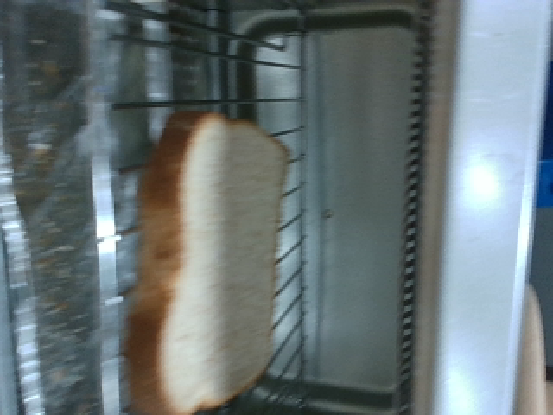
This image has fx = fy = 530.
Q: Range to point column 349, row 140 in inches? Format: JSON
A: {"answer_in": 14}
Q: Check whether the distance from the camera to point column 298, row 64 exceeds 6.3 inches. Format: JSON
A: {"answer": true}
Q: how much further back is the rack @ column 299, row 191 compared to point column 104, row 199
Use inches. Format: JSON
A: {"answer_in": 8}
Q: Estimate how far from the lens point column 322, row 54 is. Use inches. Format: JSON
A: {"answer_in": 14}
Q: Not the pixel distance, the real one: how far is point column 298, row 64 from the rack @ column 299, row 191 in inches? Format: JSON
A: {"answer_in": 3}
